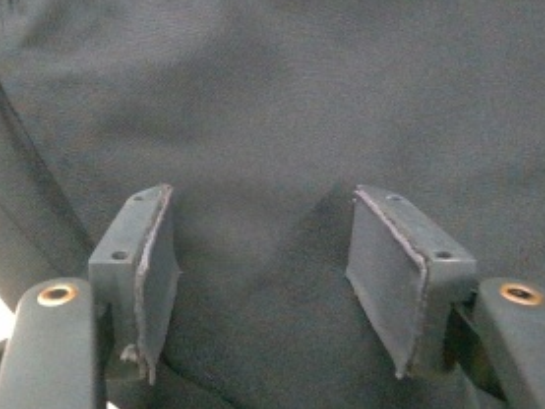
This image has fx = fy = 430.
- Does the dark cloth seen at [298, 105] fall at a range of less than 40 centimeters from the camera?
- Yes.
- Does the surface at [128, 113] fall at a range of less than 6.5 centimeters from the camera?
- No.
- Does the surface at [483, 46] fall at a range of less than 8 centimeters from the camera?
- No.
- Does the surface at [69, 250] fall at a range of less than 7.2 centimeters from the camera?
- No.
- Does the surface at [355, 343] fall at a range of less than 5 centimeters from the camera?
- No.
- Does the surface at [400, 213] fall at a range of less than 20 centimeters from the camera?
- Yes.
